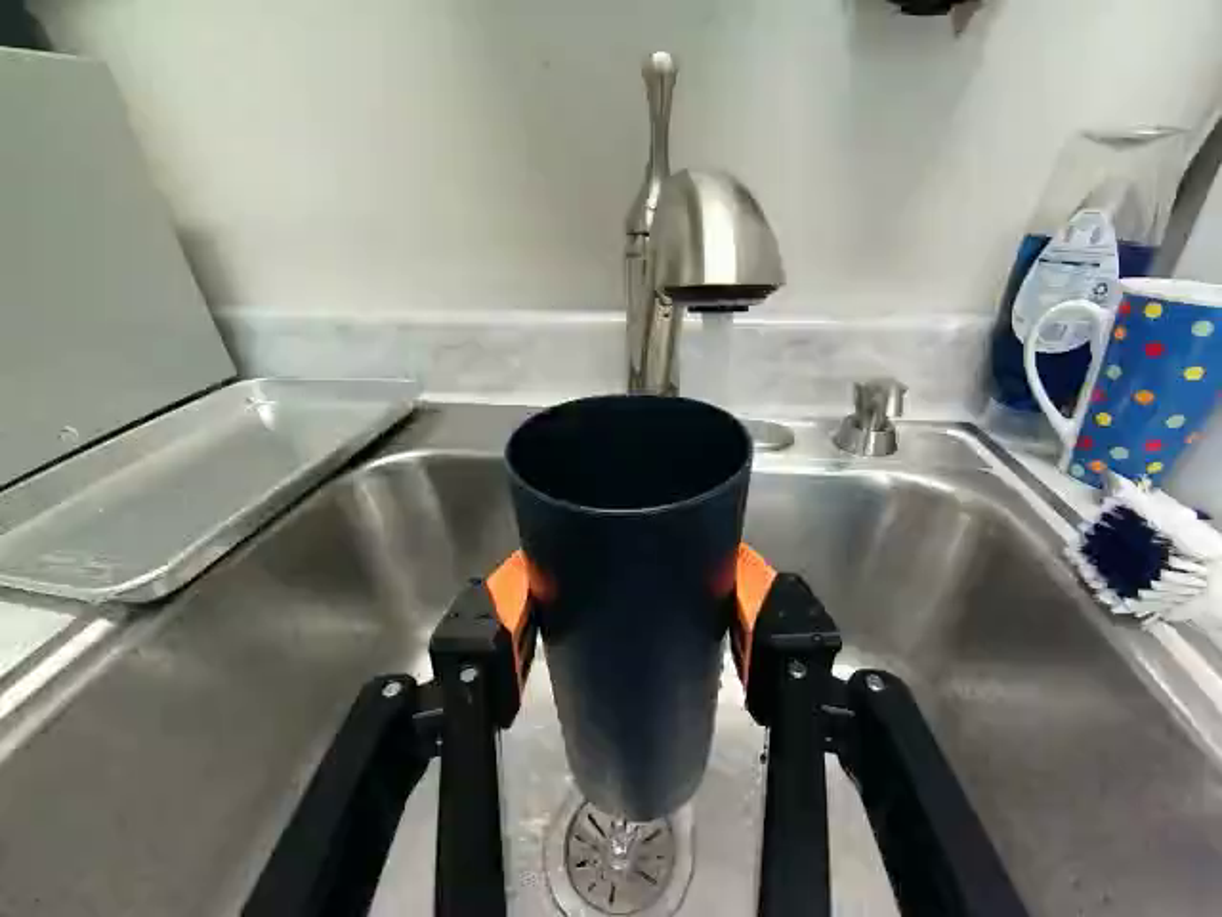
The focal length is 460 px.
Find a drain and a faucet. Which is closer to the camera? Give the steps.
Drain: pixel (617, 868), depth ~ 33.3 cm
Faucet: pixel (867, 430), depth ~ 40.0 cm
Depths: 33.3 < 40.0
Answer: drain
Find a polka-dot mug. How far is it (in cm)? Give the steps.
Location: (1148, 396)
Endpoints: (1122, 281), (1122, 474)
Span in the image = 474 - 281 = 193 px
True span ~ 13.7 cm
Distance = focal length * true span / span in the image = 460 * 13.7 / 193 = 32.7 cm
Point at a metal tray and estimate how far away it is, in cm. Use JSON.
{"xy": [121, 524], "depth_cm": 33.5}
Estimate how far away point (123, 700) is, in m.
0.238
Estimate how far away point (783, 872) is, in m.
0.080
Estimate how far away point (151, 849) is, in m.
0.247
